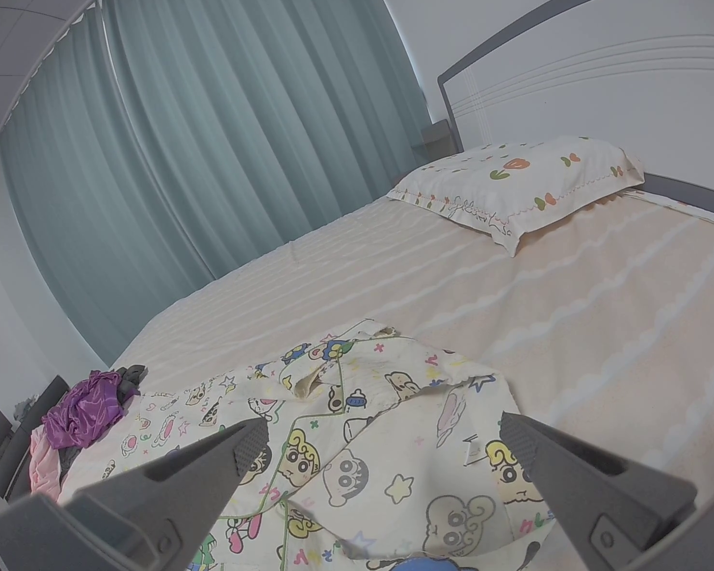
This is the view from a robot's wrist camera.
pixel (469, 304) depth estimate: 27.8 cm
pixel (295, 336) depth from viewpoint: 39.2 cm
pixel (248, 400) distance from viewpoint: 26.5 cm
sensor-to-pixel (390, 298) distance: 37.0 cm
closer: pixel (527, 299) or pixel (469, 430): pixel (469, 430)
